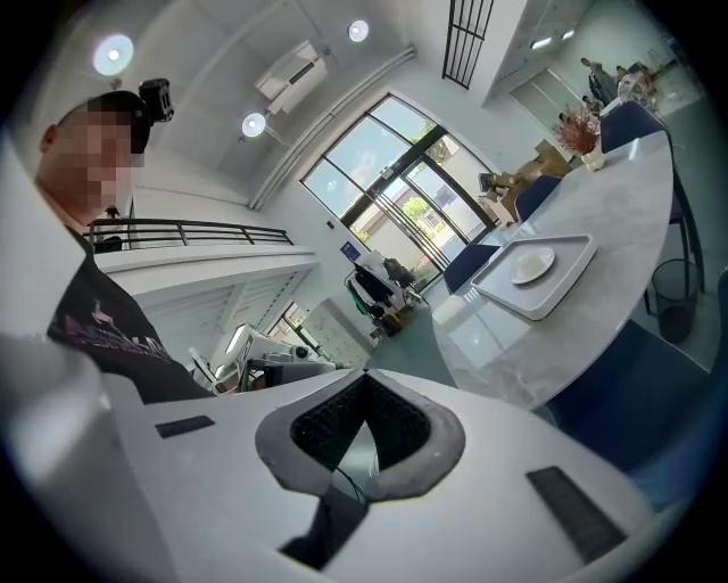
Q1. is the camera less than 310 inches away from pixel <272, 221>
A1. Yes.

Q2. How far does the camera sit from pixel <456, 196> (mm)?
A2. 3399 millimetres.

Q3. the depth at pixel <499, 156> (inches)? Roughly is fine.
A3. 103 inches.

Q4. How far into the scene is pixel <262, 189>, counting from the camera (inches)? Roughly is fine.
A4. 141 inches.

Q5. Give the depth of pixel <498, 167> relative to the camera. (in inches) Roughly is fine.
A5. 106 inches.

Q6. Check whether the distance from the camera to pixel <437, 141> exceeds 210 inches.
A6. No.

